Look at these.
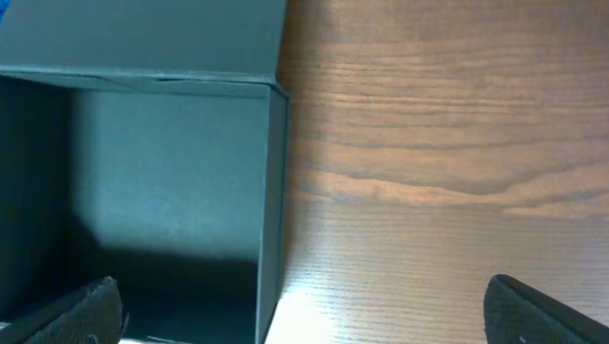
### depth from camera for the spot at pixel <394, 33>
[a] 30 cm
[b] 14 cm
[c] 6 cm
a

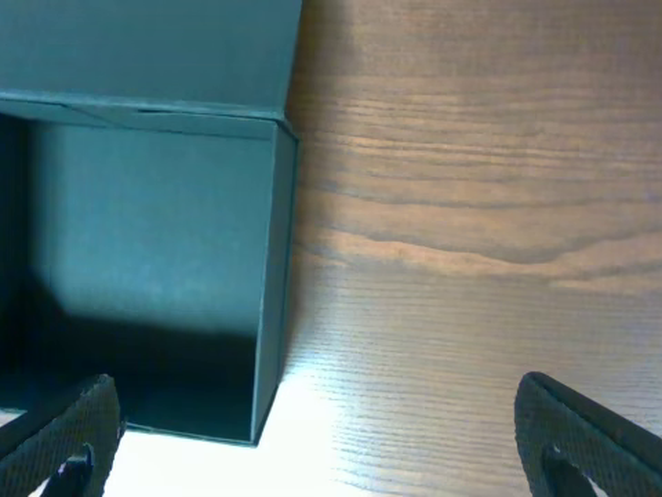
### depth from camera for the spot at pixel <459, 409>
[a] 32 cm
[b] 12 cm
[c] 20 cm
a

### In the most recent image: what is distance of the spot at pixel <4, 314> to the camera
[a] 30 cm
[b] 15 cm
a

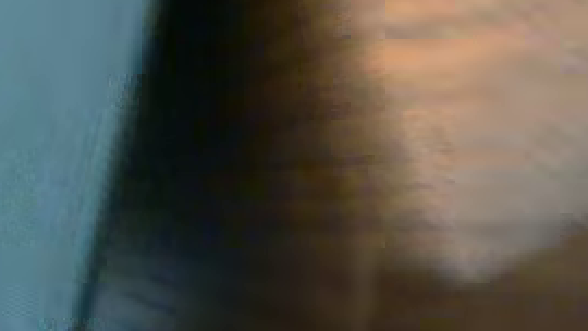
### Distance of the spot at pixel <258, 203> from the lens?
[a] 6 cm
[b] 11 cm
b

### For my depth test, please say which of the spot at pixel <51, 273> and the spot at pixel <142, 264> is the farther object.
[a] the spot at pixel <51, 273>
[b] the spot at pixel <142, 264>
b

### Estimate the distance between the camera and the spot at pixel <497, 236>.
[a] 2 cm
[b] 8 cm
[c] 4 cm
b

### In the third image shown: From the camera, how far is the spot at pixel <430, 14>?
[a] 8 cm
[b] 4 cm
a

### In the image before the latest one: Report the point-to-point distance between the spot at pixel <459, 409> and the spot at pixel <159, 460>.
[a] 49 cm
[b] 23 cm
b

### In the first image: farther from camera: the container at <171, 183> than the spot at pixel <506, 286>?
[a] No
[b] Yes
b

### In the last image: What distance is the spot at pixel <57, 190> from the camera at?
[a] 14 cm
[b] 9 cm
b

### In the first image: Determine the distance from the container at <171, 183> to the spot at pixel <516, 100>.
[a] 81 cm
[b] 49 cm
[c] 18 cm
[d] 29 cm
d

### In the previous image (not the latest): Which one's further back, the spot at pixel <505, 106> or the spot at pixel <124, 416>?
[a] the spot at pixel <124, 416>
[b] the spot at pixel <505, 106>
b

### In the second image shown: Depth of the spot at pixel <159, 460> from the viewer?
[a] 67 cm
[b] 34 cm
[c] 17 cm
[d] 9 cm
b

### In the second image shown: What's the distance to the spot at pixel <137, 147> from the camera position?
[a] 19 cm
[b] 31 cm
b

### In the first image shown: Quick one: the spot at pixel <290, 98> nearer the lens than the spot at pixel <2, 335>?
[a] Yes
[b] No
b

